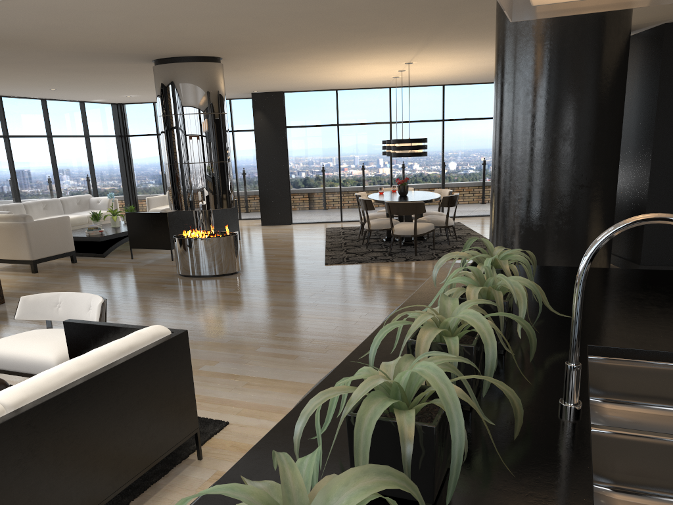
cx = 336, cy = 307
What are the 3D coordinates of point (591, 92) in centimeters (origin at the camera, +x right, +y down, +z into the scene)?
(146, -124, 332)

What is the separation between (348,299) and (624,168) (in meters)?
3.86

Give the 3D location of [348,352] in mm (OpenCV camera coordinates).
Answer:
(99, 364, 4735)

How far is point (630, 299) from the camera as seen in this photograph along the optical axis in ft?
6.72

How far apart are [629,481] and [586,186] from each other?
2.65m

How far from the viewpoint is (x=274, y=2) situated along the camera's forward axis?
457cm

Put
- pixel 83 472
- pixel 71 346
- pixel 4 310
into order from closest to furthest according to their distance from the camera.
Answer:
1. pixel 83 472
2. pixel 71 346
3. pixel 4 310

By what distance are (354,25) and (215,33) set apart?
4.48 ft

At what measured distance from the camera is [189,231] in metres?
7.78

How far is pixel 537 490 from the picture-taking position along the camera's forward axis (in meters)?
0.97

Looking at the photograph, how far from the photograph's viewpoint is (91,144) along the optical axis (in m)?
12.5

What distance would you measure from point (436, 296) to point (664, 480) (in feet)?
2.48

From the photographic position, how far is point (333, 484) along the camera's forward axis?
25.2 inches

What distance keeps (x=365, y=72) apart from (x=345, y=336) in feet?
19.0

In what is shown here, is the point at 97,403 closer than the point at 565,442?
No

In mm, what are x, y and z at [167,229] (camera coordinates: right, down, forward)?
(-2587, -1211, 8905)

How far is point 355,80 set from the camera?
34.3 feet

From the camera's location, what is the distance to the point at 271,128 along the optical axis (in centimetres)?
1209

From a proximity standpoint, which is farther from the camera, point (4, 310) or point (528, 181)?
point (4, 310)

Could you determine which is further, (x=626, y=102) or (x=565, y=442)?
(x=626, y=102)

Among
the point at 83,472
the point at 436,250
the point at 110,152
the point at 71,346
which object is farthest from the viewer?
the point at 110,152

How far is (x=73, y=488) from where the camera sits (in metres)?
2.36

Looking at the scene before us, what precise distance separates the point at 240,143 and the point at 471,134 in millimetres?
5213
